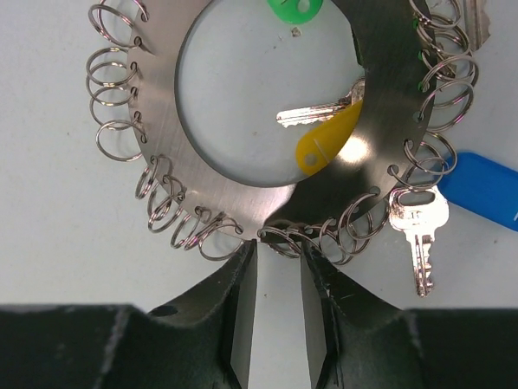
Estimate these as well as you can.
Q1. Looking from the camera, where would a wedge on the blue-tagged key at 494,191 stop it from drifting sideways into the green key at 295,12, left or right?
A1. left

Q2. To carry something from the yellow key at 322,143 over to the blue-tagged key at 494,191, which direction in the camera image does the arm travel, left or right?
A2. right

